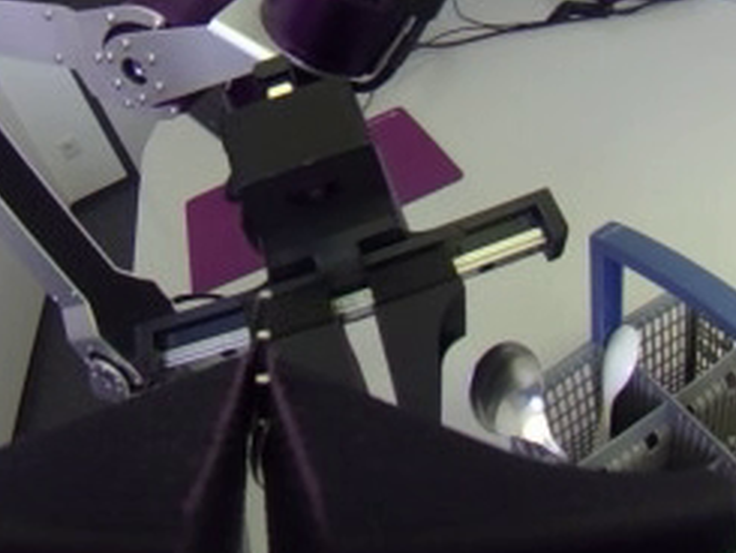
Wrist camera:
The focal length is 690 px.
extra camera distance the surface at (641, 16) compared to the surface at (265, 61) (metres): 0.717
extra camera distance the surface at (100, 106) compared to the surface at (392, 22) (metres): 2.528
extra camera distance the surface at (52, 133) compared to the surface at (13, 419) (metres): 0.901
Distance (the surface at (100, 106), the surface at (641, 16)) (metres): 2.427
